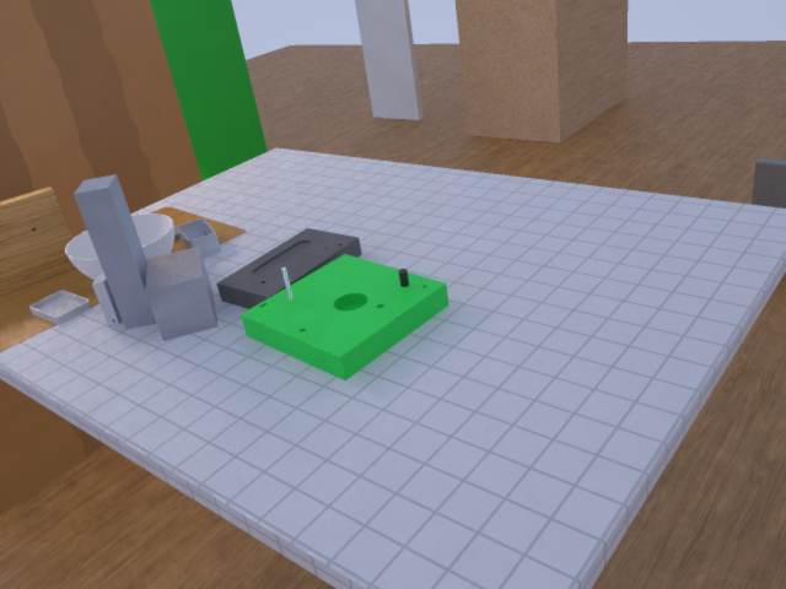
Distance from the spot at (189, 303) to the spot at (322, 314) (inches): 7.4 in
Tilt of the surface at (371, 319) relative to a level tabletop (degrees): 0°
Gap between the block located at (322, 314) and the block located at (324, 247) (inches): 0.3 in
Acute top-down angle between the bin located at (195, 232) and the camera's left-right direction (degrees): 62°
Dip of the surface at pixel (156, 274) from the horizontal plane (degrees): 0°
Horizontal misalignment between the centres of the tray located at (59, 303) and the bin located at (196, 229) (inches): 9.4 in
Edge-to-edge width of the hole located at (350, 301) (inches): 1.7 in
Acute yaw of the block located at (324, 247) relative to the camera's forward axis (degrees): 41°
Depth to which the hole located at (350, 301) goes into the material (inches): 0.7 in
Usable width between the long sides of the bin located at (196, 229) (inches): 1.6 in
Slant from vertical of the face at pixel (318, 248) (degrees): 90°
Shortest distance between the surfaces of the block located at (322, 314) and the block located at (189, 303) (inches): 2.3 in
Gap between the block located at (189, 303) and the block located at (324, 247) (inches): 0.4 in
